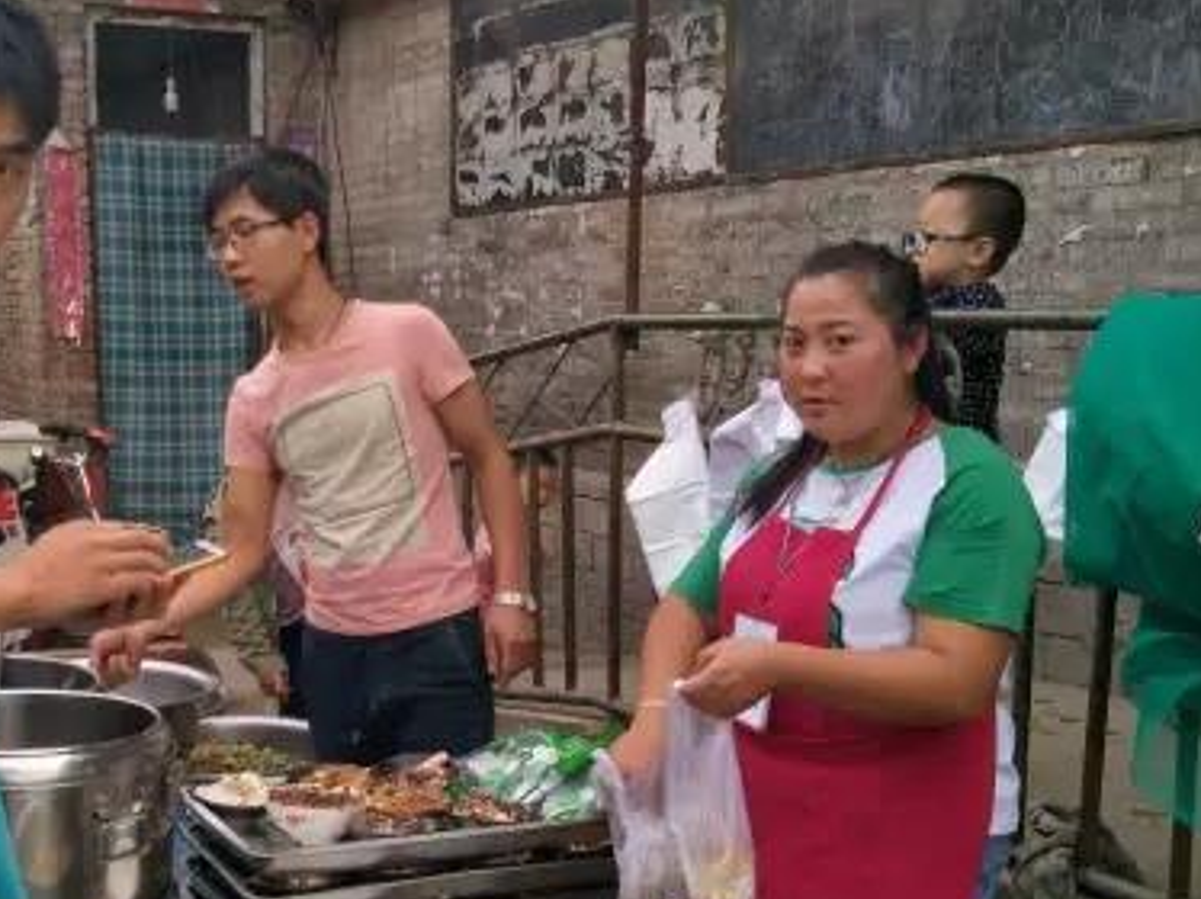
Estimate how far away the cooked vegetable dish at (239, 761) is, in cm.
313.4
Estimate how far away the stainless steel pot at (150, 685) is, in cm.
321.7
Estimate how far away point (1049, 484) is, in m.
3.373
